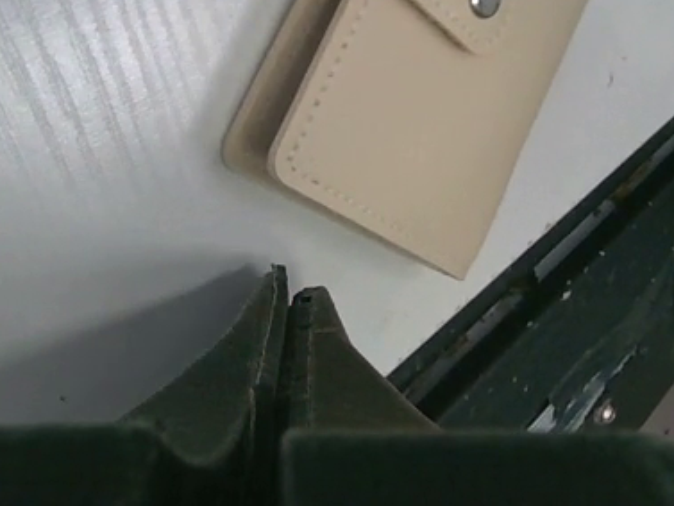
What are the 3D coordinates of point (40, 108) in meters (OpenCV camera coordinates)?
(-0.047, -0.023, 0.108)

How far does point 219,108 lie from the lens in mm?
130

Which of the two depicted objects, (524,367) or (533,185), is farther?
(524,367)

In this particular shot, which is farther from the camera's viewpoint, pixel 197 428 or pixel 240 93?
pixel 240 93

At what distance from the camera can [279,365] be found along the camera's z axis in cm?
10.0

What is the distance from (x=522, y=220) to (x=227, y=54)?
0.12 metres

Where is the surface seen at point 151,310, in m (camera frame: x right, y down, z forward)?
(-0.036, 0.011, 0.134)

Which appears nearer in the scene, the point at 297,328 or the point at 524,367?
the point at 297,328

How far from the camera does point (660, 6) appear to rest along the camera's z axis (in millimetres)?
238

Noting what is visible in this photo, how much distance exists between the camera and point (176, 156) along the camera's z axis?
12.7 centimetres

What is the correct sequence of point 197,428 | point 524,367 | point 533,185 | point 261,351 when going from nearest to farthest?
point 197,428
point 261,351
point 533,185
point 524,367

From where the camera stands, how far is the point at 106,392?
13.3cm

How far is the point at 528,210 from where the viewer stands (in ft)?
0.71

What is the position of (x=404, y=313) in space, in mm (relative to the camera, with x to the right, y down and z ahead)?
(18, 16, 190)

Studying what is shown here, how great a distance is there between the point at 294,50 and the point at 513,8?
0.166ft

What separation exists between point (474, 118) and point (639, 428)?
24.6 centimetres

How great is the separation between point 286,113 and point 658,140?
19.8cm

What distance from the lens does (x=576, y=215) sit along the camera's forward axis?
0.25 m

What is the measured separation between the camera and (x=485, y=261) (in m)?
0.21

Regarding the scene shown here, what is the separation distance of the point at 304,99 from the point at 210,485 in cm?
8.5

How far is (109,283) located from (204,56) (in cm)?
4.4

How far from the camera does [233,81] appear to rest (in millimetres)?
130

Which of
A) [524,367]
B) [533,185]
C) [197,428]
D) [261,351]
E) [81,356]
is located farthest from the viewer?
[524,367]
